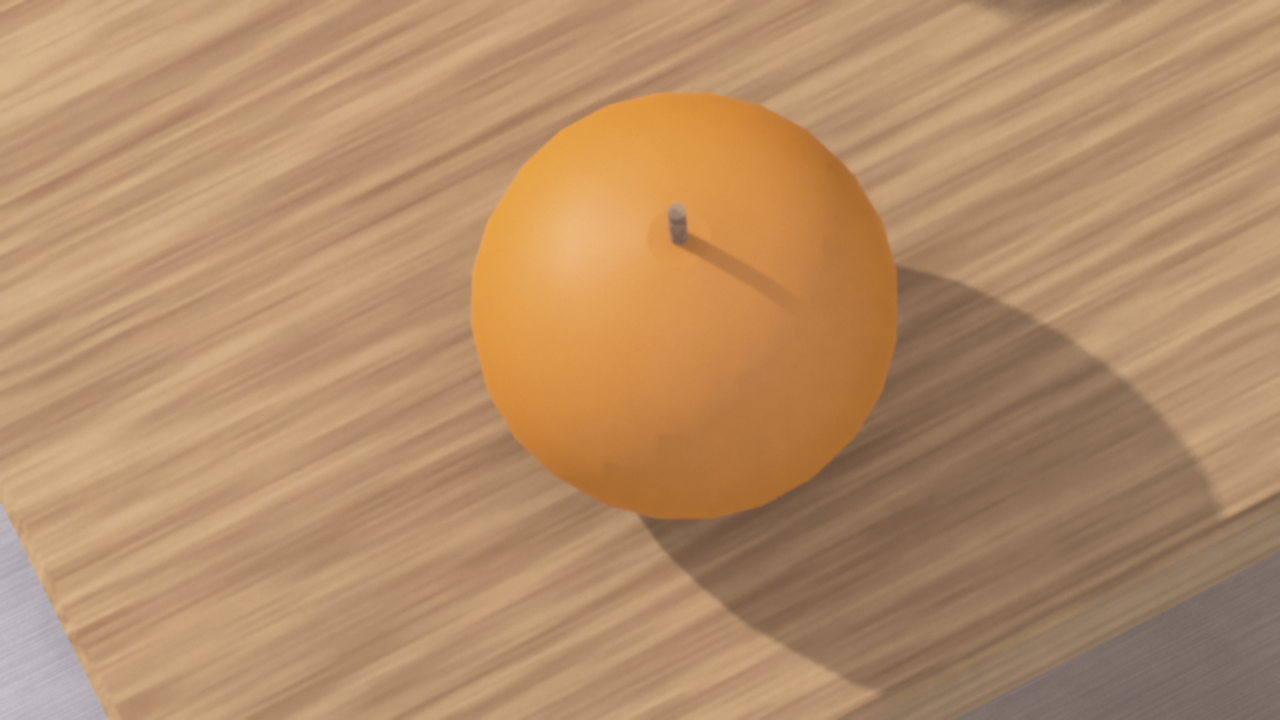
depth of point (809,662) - 68 cm
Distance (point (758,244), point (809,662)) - 7 cm
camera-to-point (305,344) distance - 70 cm
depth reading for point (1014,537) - 68 cm
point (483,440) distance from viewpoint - 69 cm
